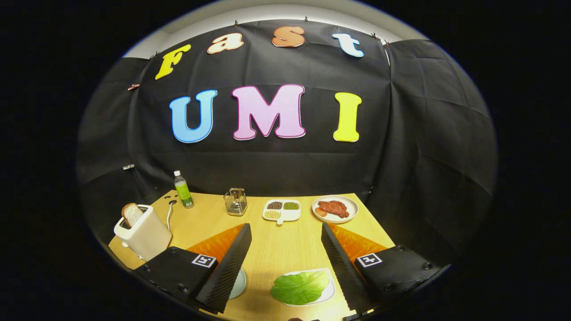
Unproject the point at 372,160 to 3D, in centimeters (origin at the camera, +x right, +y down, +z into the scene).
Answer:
(53.5, -4.6, 83.3)

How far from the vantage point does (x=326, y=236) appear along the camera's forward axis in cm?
11.8

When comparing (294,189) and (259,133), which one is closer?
(259,133)

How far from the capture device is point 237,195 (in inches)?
21.09

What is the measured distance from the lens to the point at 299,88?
646 mm

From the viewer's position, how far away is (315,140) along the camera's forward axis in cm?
74.5

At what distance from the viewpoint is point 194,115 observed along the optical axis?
646 mm

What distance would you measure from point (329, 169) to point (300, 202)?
27.1 centimetres

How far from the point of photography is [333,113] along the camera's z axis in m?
0.706

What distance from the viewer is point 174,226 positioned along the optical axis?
0.437 metres

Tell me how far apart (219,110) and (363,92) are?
0.825 m

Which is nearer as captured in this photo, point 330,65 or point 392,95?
point 330,65

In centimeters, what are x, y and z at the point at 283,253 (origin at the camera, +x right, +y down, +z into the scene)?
(-1.9, 31.4, 38.3)

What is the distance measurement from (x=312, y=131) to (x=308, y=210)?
44.5 cm

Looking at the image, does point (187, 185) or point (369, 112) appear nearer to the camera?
point (369, 112)

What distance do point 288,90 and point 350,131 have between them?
0.423 metres

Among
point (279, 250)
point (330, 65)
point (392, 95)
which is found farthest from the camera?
point (392, 95)

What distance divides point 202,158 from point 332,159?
73.8 centimetres

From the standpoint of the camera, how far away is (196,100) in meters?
0.619

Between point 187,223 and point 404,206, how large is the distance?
4.045ft

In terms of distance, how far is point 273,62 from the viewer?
58.6 centimetres

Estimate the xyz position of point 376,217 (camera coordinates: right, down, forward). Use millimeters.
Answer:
(657, 441, 903)

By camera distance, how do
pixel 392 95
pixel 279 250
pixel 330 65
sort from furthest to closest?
pixel 392 95 → pixel 330 65 → pixel 279 250
